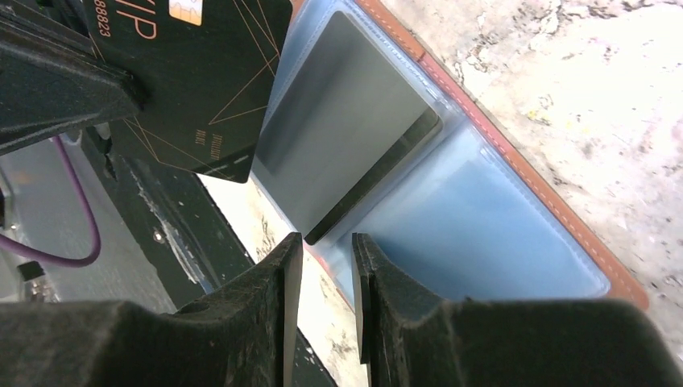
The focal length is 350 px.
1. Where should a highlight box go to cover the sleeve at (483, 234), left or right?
right
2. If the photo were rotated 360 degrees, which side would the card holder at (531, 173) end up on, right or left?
right
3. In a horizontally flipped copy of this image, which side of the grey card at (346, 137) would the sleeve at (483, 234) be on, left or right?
left
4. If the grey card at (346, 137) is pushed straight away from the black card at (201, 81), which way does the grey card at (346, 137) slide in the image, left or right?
right
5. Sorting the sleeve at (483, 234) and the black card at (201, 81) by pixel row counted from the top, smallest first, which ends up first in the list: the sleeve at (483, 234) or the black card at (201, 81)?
the black card
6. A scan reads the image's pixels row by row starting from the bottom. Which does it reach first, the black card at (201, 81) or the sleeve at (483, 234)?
the sleeve
